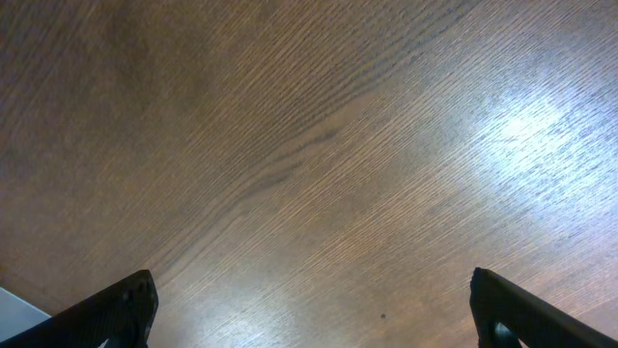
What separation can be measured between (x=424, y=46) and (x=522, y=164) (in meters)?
0.117

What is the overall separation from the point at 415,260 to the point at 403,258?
0.44 inches

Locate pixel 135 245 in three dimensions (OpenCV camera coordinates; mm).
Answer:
(-152, 64, 277)

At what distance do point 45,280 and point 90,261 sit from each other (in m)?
0.058

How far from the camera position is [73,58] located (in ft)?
0.702

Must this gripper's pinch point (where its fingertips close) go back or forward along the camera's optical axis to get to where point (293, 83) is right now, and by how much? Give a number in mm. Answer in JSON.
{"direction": "forward", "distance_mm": 120}

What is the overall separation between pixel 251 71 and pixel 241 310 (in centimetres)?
22.5

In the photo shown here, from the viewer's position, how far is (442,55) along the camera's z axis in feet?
0.666

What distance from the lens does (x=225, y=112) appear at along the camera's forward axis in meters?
0.225

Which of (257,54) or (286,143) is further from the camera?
(286,143)

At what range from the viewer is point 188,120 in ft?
0.750

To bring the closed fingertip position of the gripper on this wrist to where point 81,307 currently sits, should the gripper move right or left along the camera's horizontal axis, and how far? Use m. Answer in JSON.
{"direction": "left", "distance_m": 0.052}

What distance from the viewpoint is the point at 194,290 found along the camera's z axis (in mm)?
296

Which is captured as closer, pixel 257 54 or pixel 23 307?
pixel 257 54

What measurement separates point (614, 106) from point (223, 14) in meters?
0.269

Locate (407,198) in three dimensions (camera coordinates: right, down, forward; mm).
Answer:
(80, 20, 247)

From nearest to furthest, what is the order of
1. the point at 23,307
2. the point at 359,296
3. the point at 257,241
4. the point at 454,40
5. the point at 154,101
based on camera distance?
1. the point at 454,40
2. the point at 154,101
3. the point at 257,241
4. the point at 359,296
5. the point at 23,307

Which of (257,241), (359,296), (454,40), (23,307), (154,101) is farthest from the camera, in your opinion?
(23,307)

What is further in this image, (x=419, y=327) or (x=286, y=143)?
(x=419, y=327)

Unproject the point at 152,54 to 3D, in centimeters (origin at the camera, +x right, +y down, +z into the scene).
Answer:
(-10.4, -8.0, 21.1)

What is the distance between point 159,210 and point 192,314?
120 mm

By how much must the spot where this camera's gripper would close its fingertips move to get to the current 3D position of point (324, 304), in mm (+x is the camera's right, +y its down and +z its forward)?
(18, 89, 202)

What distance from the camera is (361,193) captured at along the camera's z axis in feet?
0.809

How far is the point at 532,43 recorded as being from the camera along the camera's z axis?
198 mm

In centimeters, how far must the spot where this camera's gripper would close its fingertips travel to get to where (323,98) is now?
15.1

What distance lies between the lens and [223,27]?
0.202 meters

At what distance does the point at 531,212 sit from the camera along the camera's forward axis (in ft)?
0.812
